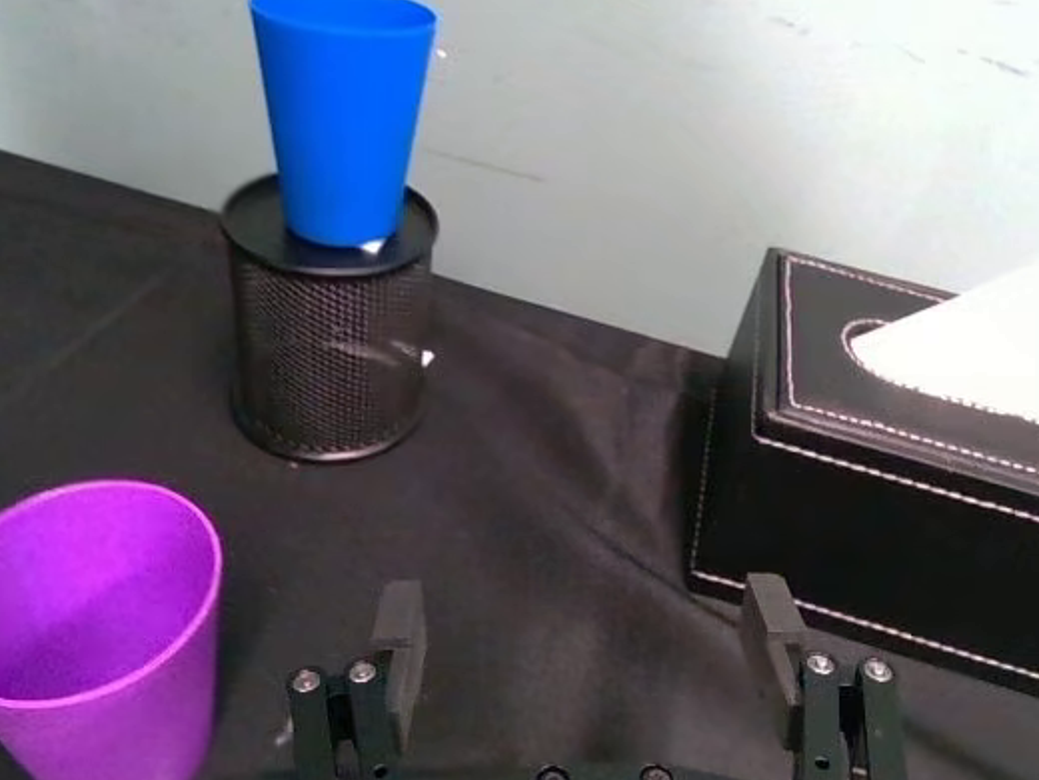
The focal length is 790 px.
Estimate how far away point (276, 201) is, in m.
0.32
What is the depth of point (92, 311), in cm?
39.4
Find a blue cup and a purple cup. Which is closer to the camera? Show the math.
Blue cup: at (342, 53), depth ~ 24.8 cm
Purple cup: at (68, 623), depth ~ 22.3 cm
Compare the depths: 22.3 < 24.8
Answer: purple cup
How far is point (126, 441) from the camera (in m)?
0.33
